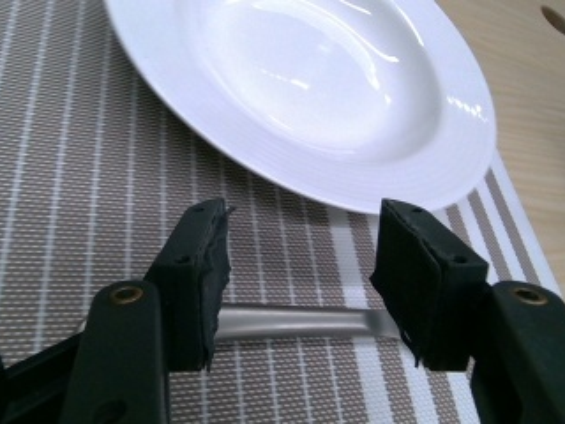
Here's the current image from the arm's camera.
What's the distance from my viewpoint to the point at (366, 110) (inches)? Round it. Approx. 9 in.
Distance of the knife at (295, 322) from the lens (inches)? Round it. Approx. 6 in.
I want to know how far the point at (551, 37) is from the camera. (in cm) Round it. Approx. 42 cm.
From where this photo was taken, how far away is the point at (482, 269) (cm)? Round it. Approx. 7 cm.
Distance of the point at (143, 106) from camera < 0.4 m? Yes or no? Yes.
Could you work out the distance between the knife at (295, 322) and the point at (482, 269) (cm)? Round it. Approx. 9 cm.
